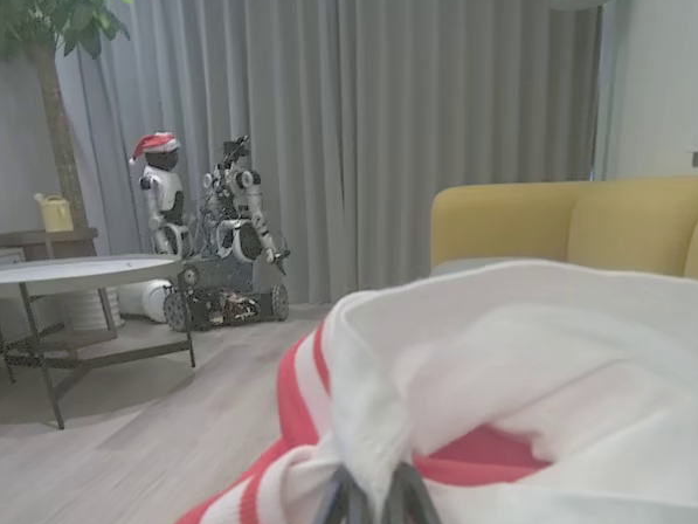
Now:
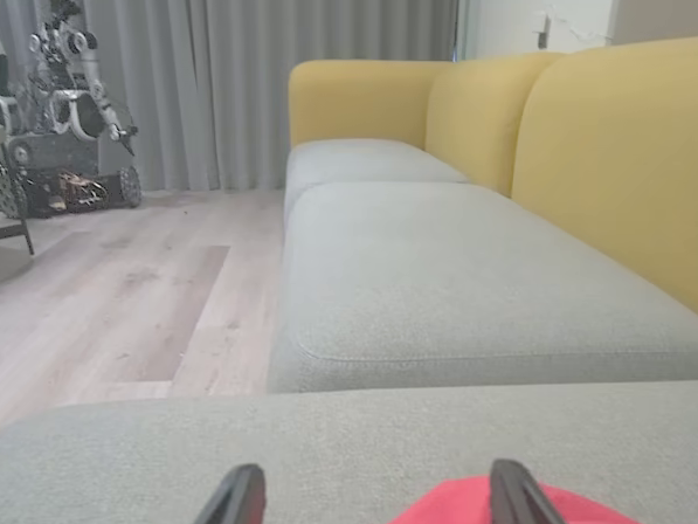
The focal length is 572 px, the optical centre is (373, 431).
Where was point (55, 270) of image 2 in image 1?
[214, 383]
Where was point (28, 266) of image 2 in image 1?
[190, 378]
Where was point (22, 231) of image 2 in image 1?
[188, 346]
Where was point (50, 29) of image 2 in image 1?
[222, 169]
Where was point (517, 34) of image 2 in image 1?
[667, 153]
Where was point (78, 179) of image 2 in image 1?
[236, 296]
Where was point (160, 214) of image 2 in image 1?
[305, 327]
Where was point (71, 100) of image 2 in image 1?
[235, 228]
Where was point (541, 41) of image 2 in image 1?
[696, 160]
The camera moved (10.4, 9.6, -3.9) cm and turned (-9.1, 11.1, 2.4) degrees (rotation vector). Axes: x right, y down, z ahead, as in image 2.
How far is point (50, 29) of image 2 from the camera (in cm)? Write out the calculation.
Match in image 1: (222, 169)
Lens distortion: too large to triangulate
Depth by eye ≈ 271.6 cm
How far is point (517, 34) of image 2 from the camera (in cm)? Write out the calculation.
Match in image 1: (667, 153)
Lens distortion: too large to triangulate
Depth by eye ≈ 226.8 cm
